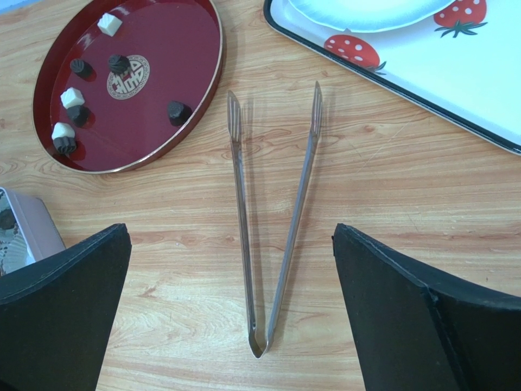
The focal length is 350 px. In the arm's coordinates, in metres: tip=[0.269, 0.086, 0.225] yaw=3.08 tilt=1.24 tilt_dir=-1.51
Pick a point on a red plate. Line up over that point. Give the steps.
Red plate: pixel (169, 36)
Where the gripper would land: (306, 280)
Error right in the image ≈ -0.162 m
Error up in the image ≈ 0.336 m
Image right, in the arm's axes = (cos(yaw), sin(yaw)) = (cos(3.08), sin(3.08)) = (-0.998, 0.062)
Image up, in the arm's axes = (-sin(yaw), cos(yaw)) = (-0.062, -0.998)
Move = error right × image right + error up × image up = -0.162 × (-0.998, 0.062) + 0.336 × (-0.062, -0.998) = (0.141, -0.345) m
Goal = tip + move = (0.269, 0.086) + (0.141, -0.345) = (0.410, -0.259) m
Length of the move = √(0.141² + (-0.345)²) = 0.373 m
Already lined up (within 0.02 m)? 0.373 ≥ 0.02, so no
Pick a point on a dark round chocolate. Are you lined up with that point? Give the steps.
Dark round chocolate: pixel (5, 218)
Where the gripper would land: (306, 280)
Error right in the image ≈ -0.384 m
Error up in the image ≈ 0.092 m
Image right, in the arm's axes = (cos(yaw), sin(yaw)) = (cos(3.08), sin(3.08)) = (-0.998, 0.062)
Image up, in the arm's axes = (-sin(yaw), cos(yaw)) = (-0.062, -0.998)
Move = error right × image right + error up × image up = -0.384 × (-0.998, 0.062) + 0.092 × (-0.062, -0.998) = (0.378, -0.116) m
Goal = tip + move = (0.269, 0.086) + (0.378, -0.116) = (0.647, -0.030) m
Length of the move = √(0.378² + (-0.116)²) = 0.395 m
Lined up (within 0.02 m)? 0.395 ≥ 0.02, so no
